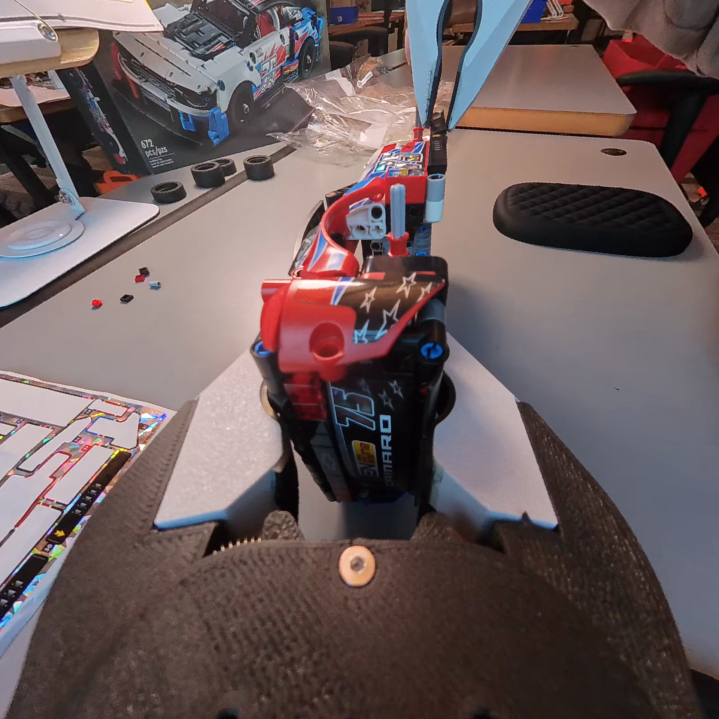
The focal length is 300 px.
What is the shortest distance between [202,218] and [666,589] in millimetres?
506

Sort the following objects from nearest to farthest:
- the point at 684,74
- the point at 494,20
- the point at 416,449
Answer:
the point at 416,449 → the point at 494,20 → the point at 684,74

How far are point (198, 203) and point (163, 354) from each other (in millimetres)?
290

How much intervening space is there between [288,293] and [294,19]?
0.697 metres

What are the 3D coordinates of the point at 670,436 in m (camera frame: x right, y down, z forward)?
(0.184, 0.045, 0.178)

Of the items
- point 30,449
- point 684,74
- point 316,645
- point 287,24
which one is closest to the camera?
point 316,645

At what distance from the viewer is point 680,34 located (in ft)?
0.691

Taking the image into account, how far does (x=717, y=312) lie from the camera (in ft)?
0.799

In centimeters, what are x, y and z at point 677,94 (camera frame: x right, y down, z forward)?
(76.0, -63.3, 72.0)

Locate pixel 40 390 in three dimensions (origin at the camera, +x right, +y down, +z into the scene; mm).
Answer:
(-221, 21, 209)

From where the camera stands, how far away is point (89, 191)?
1706 mm

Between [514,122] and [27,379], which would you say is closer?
[27,379]

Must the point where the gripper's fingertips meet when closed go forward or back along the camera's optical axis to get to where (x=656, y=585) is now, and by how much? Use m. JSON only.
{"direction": "back", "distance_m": 0.101}

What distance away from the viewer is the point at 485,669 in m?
0.040

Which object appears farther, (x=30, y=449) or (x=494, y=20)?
(x=30, y=449)

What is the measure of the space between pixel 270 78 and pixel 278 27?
6.6 cm

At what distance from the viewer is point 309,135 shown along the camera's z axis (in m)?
0.528

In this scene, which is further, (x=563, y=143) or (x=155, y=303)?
(x=563, y=143)

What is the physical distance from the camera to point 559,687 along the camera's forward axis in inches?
1.52

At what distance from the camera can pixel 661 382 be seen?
7.98 inches

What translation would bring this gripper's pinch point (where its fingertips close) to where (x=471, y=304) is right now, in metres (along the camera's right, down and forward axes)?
(0.097, -0.033, 0.108)

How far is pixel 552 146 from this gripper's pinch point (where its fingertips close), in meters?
0.602

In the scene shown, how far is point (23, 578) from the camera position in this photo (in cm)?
14.0

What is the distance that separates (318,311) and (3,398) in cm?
27.1

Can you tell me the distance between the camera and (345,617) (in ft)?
0.146

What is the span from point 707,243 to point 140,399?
53.7 centimetres

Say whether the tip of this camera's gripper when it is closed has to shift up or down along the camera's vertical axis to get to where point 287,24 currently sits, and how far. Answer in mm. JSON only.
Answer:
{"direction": "up", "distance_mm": 537}
